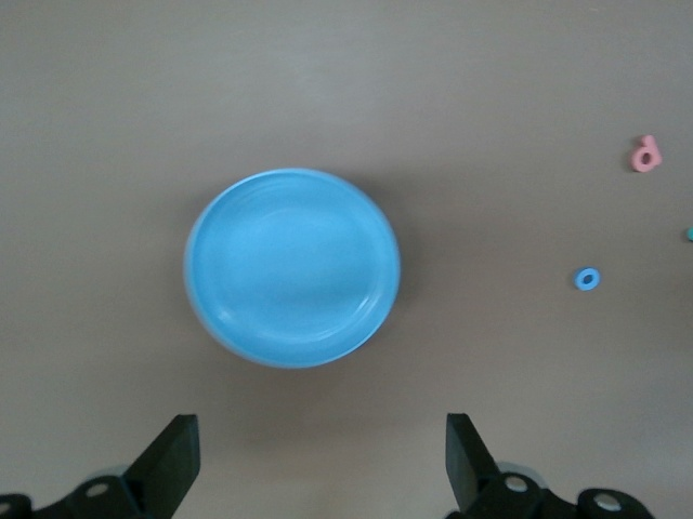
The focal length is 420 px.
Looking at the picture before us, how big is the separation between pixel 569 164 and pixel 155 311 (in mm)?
437

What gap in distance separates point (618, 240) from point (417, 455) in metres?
0.33

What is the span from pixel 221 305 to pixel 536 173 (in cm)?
33.4

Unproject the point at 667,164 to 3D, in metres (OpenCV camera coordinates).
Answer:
(0.320, -0.100, 0.419)

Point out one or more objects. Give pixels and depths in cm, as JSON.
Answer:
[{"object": "round mid-blue plate", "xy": [292, 267], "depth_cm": 41.3}]

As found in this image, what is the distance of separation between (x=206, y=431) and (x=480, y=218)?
1.230 ft

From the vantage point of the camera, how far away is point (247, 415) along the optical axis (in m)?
0.46

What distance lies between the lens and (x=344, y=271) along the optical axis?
418 mm

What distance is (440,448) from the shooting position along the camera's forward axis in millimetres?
496

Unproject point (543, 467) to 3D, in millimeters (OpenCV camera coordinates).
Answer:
(242, 255, 521)

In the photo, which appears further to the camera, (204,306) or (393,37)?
(204,306)

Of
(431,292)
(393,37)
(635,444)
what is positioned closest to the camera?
(393,37)

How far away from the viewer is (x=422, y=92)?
0.38 m

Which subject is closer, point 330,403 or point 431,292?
point 431,292

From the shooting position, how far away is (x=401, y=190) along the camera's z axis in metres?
0.41

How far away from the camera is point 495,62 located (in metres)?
0.38

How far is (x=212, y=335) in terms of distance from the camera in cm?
43.3

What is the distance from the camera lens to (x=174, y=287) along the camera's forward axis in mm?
416
